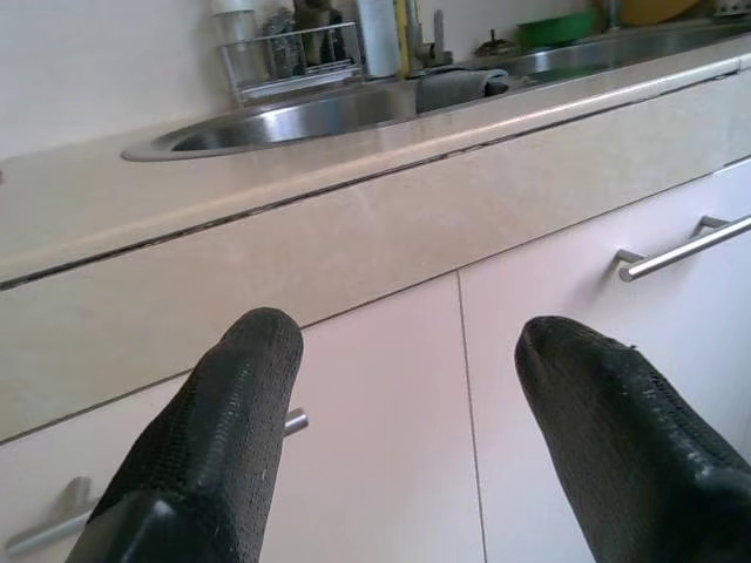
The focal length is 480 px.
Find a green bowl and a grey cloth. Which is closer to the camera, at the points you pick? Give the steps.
Green bowl: at (552, 32), depth ≈ 84.3 cm
Grey cloth: at (437, 96), depth ≈ 65.8 cm
Compare the depths: 65.8 < 84.3
Closer to the camera: grey cloth
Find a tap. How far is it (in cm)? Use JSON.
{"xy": [426, 55], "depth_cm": 74.2}
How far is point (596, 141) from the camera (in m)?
0.304
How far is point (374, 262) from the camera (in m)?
0.267
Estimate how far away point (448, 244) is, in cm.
28.6
